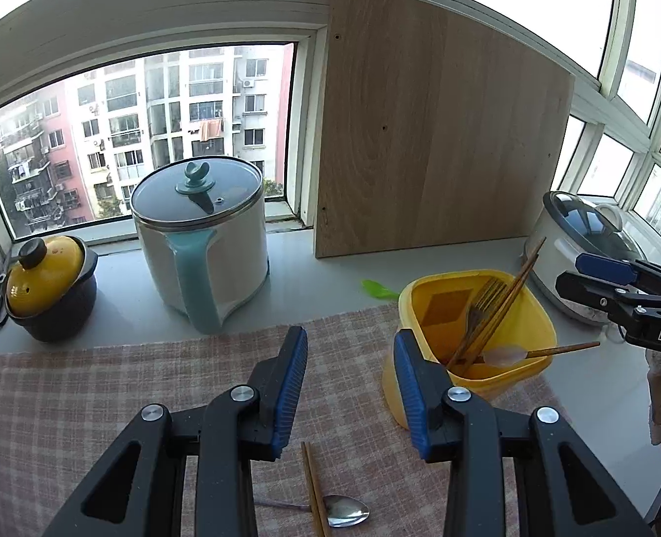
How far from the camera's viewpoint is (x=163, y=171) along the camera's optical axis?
34.9 centimetres

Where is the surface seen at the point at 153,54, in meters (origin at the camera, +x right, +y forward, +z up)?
(-0.264, 0.302, 0.304)

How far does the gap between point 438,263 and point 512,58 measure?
399 mm

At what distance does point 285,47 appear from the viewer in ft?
1.196

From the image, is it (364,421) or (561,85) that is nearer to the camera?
(364,421)

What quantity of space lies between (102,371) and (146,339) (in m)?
0.077

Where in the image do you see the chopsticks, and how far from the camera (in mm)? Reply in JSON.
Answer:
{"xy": [320, 511], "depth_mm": 212}

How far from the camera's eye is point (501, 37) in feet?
1.087

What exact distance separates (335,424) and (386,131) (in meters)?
0.377

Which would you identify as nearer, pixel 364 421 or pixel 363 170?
pixel 364 421

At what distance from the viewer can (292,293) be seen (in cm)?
42.2

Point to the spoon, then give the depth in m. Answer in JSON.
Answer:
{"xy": [344, 511], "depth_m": 0.212}

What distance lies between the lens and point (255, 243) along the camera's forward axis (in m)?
0.356

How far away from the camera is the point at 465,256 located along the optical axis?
52.8 centimetres

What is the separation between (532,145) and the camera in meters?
0.471

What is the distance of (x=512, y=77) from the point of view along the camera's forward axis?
37.9 cm

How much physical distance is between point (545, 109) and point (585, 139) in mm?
451

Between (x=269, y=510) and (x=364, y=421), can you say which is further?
(x=364, y=421)

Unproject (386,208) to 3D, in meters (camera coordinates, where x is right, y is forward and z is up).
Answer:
(0.087, 0.463, 0.094)
